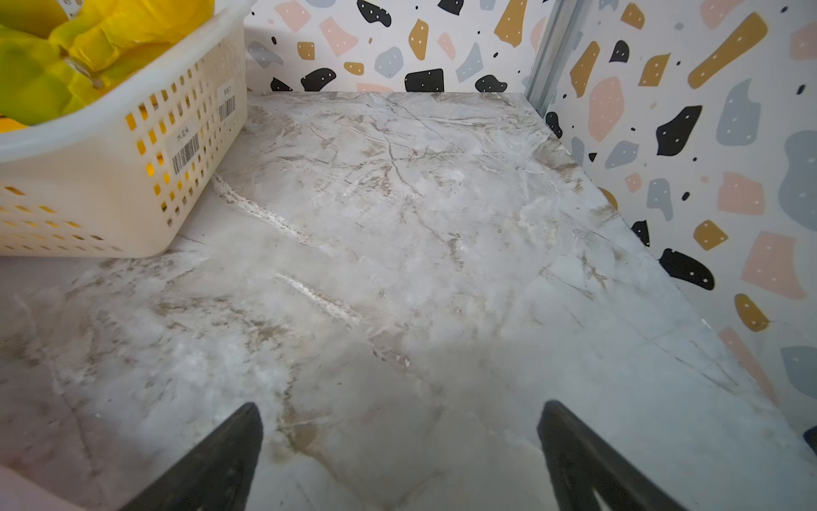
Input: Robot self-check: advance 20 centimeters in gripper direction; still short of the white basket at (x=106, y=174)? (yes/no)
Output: no
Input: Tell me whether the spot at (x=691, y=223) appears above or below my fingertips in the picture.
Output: above
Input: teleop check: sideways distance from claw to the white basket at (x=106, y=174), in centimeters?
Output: left: 15.1 centimeters
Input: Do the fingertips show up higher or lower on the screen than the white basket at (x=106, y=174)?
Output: lower
